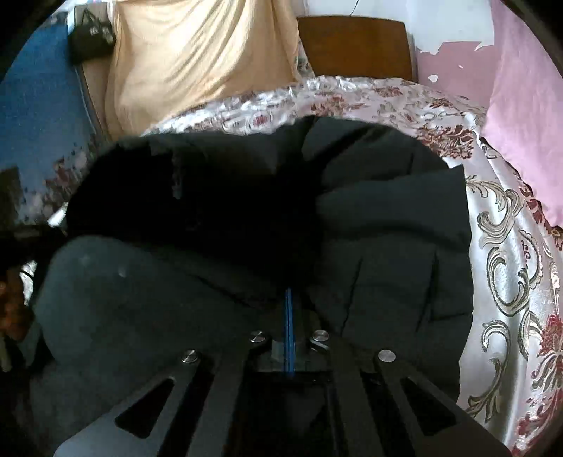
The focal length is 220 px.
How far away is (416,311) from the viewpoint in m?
0.109

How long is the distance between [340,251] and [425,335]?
79 millimetres

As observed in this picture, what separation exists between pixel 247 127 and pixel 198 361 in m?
0.493

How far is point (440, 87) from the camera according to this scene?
73.9cm

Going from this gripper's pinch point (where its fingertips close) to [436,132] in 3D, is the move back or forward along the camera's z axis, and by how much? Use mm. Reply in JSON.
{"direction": "forward", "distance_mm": 196}

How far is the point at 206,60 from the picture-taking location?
0.773 metres

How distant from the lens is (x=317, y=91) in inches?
32.89

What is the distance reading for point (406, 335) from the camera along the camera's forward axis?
102mm

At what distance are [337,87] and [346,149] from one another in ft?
3.345

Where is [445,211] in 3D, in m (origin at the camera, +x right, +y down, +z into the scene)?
(0.116, -0.020, 0.124)

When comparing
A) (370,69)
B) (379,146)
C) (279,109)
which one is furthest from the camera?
(370,69)

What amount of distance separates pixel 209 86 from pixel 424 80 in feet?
4.134

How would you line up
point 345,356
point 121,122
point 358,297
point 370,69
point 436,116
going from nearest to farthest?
point 345,356 < point 358,297 < point 436,116 < point 121,122 < point 370,69

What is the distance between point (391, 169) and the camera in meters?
0.142

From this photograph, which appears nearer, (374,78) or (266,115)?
(266,115)

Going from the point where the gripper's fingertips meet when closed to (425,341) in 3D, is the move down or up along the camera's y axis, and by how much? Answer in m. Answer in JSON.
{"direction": "down", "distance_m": 0.023}

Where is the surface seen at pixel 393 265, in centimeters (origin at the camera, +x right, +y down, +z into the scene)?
(7.0, 1.7, 12.6)

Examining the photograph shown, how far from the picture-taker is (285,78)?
1.038 metres

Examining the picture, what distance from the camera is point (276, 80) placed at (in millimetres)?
1004

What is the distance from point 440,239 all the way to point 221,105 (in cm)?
85.2

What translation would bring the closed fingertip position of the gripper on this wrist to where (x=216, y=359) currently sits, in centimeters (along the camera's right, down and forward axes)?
(-2.7, 1.0, -5.7)

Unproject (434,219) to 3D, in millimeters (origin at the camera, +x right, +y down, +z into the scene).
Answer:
(106, -14, 126)

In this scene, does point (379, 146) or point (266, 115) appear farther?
point (266, 115)

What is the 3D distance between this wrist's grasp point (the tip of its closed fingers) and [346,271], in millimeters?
41

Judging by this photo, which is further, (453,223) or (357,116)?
(357,116)

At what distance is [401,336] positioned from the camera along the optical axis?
0.102 meters

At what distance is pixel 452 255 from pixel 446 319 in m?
0.048
